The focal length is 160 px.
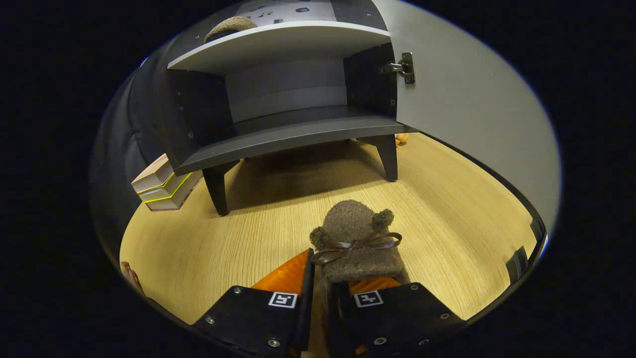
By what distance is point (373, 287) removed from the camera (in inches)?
3.03

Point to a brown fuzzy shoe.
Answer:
(355, 243)

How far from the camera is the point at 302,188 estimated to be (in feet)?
0.896

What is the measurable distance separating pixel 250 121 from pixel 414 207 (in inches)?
14.69

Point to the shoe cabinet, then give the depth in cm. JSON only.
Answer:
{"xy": [283, 109], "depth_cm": 37.6}

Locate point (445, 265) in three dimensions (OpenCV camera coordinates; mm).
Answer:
(144, 107, 126)

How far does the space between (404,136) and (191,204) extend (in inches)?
22.11

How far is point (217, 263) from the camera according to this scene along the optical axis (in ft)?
0.515

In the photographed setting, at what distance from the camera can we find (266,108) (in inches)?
14.33

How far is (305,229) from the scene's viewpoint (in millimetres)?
201

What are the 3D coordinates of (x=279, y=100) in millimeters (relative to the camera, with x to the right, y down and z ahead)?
(-111, -253, 359)

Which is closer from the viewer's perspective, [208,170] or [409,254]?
[409,254]

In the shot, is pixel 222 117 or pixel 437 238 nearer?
pixel 437 238

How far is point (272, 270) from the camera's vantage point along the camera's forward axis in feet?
0.503

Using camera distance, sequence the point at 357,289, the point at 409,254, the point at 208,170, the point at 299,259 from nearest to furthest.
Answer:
1. the point at 357,289
2. the point at 299,259
3. the point at 409,254
4. the point at 208,170

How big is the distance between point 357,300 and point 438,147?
1.750ft

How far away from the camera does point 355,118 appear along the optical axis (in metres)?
0.228

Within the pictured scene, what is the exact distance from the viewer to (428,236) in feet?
0.548

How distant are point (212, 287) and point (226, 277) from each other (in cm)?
2.9
